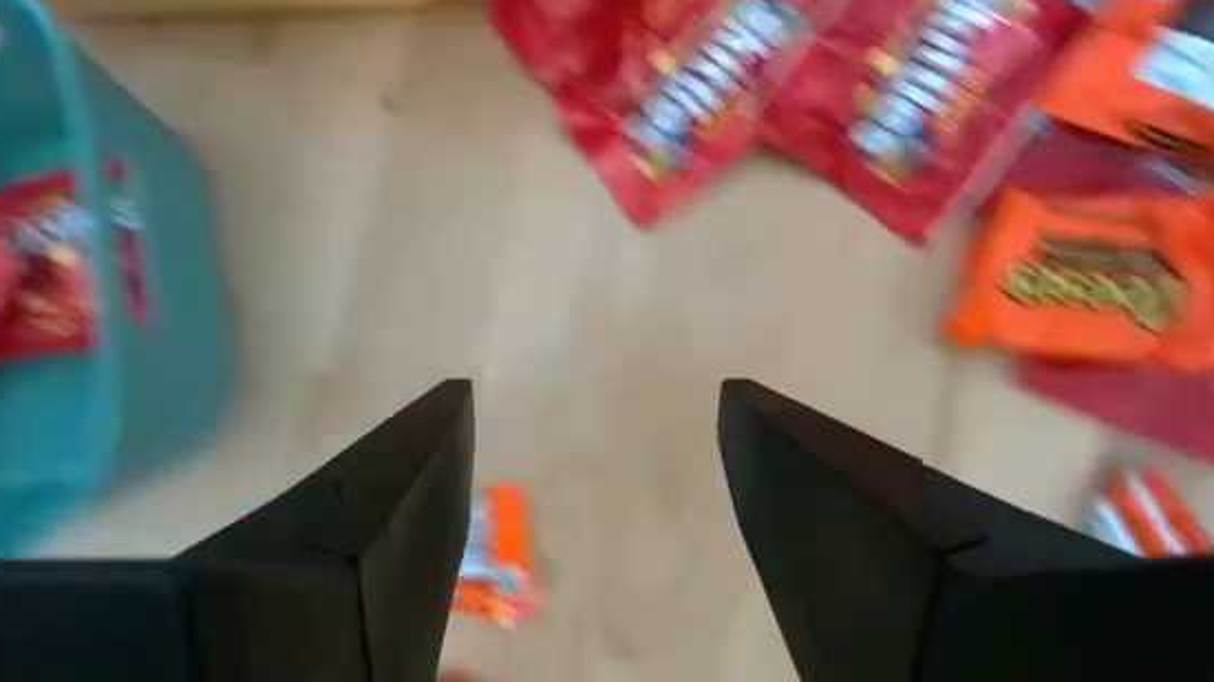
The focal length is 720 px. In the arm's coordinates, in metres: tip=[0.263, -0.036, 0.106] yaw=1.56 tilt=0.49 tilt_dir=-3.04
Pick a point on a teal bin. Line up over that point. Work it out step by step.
Teal bin: at (1, 111)
Where the gripper would land: (596, 405)
Error right in the image ≈ -0.189 m
Error up in the image ≈ 0.093 m
Image right, in the arm's axes = (cos(yaw), sin(yaw)) = (cos(1.56), sin(1.56)) = (0.011, 1.000)
Image up, in the arm's axes = (-sin(yaw), cos(yaw)) = (-1.000, 0.011)
Move = error right × image right + error up × image up = -0.189 × (0.011, 1.000) + 0.093 × (-1.000, 0.011) = (-0.095, -0.188) m
Target = tip + move = (0.263, -0.036) + (-0.095, -0.188) = (0.168, -0.224) m
Length of the move = √((-0.095)² + (-0.188)²) = 0.211 m
Already lined up (within 0.02 m)? 0.211 ≥ 0.02, so no
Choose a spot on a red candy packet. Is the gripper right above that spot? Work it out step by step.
Red candy packet: at (899, 111)
Where the gripper would land: (596, 405)
Error right in the image ≈ 0.088 m
Error up in the image ≈ 0.084 m
Image right, in the arm's axes = (cos(yaw), sin(yaw)) = (cos(1.56), sin(1.56)) = (0.011, 1.000)
Image up, in the arm's axes = (-sin(yaw), cos(yaw)) = (-1.000, 0.011)
Move = error right × image right + error up × image up = 0.088 × (0.011, 1.000) + 0.084 × (-1.000, 0.011) = (-0.083, 0.089) m
Target = tip + move = (0.263, -0.036) + (-0.083, 0.089) = (0.180, 0.053) m
Length of the move = √((-0.083)² + 0.089²) = 0.122 m
Lined up (within 0.02 m)? 0.122 ≥ 0.02, so no
